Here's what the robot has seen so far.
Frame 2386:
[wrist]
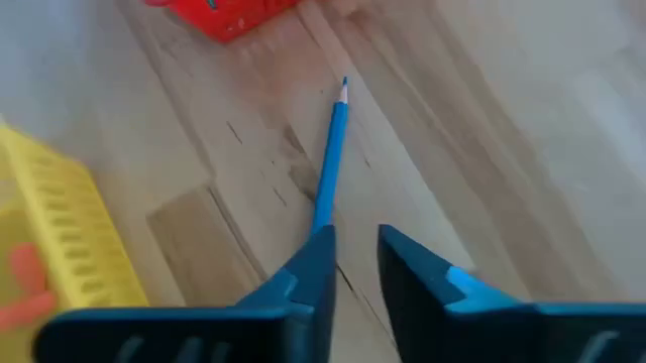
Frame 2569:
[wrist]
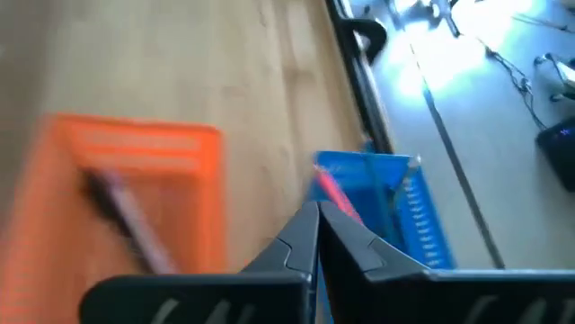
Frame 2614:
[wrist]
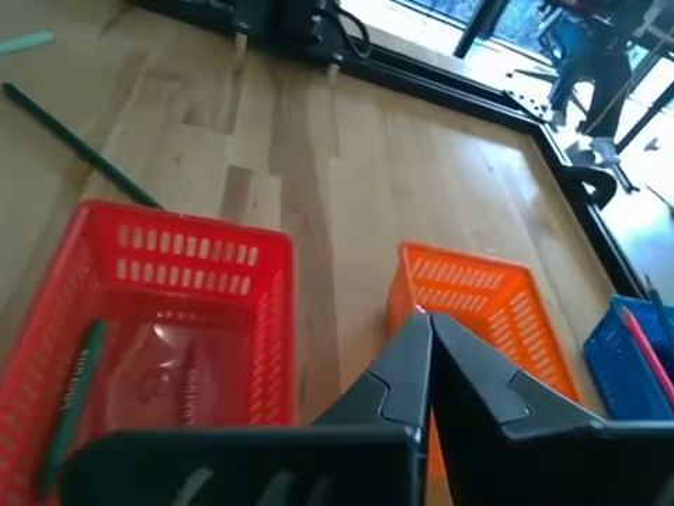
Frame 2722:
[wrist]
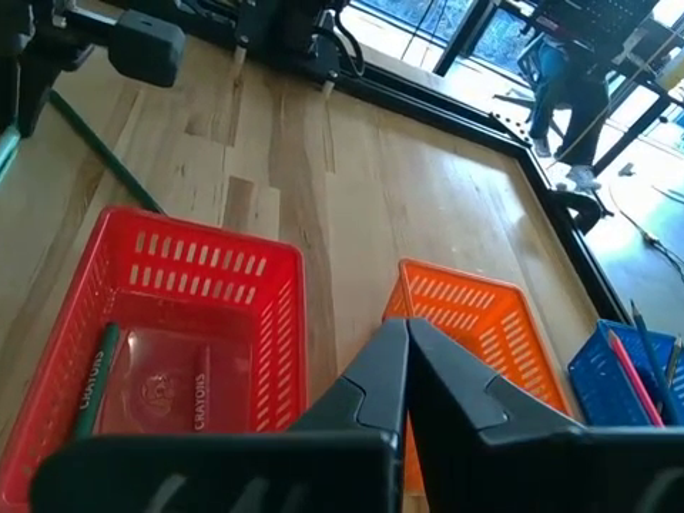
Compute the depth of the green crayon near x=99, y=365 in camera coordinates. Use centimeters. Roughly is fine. 24 centimetres
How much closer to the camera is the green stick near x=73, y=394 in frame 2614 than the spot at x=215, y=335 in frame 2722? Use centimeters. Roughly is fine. 6 centimetres
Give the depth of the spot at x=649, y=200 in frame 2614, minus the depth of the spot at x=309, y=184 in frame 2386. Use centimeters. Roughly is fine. 254 centimetres
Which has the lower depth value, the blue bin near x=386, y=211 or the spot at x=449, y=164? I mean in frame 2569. the blue bin near x=386, y=211
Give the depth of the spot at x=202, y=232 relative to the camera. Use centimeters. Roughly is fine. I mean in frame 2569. 24 centimetres
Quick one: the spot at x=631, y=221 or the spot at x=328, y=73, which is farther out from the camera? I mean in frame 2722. the spot at x=631, y=221
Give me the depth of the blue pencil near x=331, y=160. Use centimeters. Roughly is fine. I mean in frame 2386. 16 centimetres
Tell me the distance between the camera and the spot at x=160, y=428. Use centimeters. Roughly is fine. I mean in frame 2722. 24 centimetres
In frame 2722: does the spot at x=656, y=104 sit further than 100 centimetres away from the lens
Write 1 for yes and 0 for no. 1
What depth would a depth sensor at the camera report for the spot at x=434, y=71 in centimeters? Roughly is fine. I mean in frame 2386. 17 centimetres
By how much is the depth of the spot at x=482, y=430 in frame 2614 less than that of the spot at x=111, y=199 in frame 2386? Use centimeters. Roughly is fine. 11 centimetres
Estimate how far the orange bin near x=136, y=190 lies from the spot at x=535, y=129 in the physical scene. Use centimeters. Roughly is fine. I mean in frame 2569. 285 centimetres
